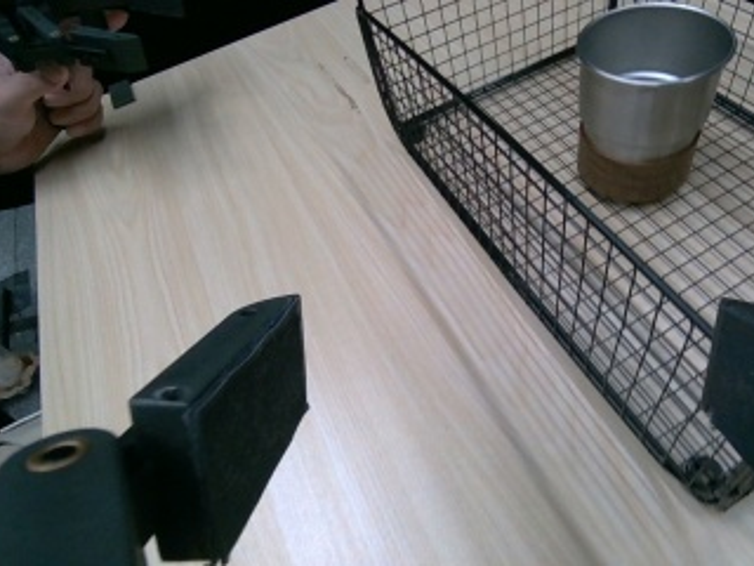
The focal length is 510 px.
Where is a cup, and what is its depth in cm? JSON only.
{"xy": [658, 48], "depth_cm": 30.0}
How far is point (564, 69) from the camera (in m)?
0.417
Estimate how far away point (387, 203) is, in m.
0.355
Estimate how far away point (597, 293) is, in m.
0.281
